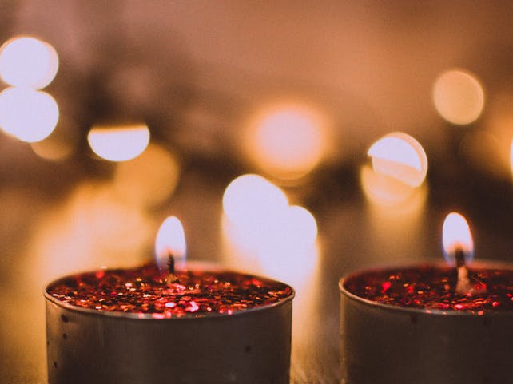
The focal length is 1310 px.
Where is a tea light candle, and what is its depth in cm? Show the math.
Pixel: (169, 334)
Endpoints: (48, 334), (289, 337)
Span in pixels = √((289 − 48)² + (337 − 334)²) = 241 px
True span ≈ 3.5 cm
Depth = focal length × true span ÷ span in pixels = 1310 × 3.5 ÷ 241 = 19.0 cm
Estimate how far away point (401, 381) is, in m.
0.191
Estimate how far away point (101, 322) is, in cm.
18.6
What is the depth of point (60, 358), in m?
0.194
